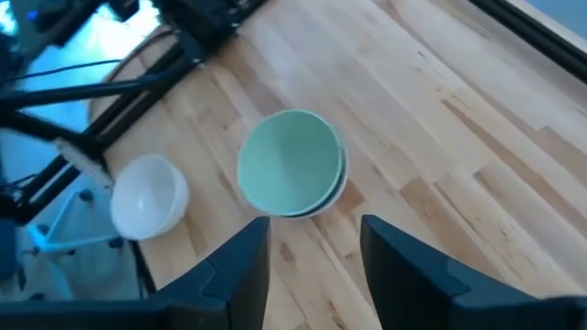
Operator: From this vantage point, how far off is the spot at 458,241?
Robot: 18.2 in.
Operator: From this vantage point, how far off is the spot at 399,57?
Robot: 22.3 in.
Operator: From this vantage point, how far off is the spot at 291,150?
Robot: 20.3 in.
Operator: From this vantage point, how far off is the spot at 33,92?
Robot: 23.8 in.
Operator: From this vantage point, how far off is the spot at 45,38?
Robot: 34.6 in.
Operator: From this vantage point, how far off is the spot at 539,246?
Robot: 16.9 in.
